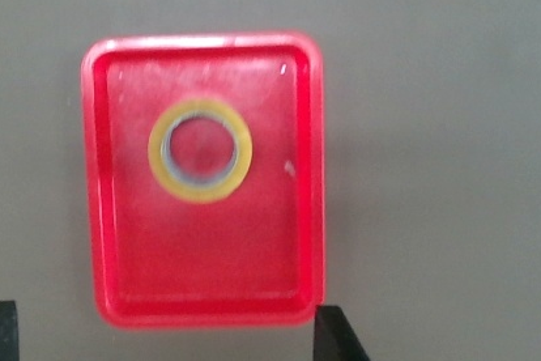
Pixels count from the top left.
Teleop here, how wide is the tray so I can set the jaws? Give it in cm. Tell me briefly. Best guess: 26.6 centimetres.
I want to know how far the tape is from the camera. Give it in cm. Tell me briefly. Somewhere near 59.1 centimetres.
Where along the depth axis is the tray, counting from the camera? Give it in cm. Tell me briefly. The tray sits about 59.8 centimetres away.
